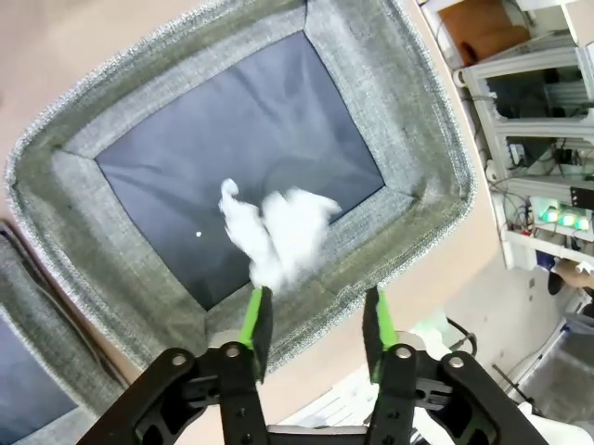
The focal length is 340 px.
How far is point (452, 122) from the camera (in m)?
0.234
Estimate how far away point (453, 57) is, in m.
1.301
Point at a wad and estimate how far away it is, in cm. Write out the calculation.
Location: (279, 233)
Edge pixels: (226, 231), (322, 246)
Apparent span = √((322 - 226)² + (246 - 231)²) = 97 px
Real span ≈ 8.5 cm
Depth = focal length × real span / apparent span = 340 × 8.5 / 97 = 29.8 cm
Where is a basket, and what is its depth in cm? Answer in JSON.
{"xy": [390, 56], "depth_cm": 24.4}
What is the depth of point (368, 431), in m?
0.075
